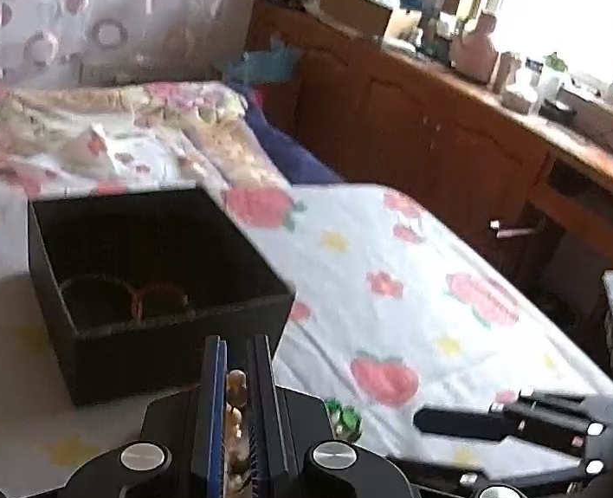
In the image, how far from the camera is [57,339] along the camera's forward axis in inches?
10.39

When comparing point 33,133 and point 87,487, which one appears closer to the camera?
point 87,487

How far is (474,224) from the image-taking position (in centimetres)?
154.2

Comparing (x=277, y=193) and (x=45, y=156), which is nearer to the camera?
(x=277, y=193)

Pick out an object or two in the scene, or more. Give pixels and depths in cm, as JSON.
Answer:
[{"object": "box", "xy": [151, 288], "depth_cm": 33.3}]

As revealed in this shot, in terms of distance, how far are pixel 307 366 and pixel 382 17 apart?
1682 mm

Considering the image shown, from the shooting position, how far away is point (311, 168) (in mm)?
1284

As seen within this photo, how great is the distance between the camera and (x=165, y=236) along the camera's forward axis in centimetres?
36.5

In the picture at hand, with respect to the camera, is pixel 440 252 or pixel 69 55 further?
pixel 69 55

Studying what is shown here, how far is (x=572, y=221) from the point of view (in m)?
1.292

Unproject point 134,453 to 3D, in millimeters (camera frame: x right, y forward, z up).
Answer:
(-27, 79, -33)

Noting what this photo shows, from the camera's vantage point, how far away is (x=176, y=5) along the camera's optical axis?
1.987 meters

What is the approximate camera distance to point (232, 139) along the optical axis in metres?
1.271

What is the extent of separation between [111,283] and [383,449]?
0.200 m

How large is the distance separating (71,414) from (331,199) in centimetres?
36.2

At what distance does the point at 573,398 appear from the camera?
0.278m

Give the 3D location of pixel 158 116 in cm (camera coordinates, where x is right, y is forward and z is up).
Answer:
(-37.5, 129.9, 33.9)

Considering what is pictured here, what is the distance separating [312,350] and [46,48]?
1.954 metres
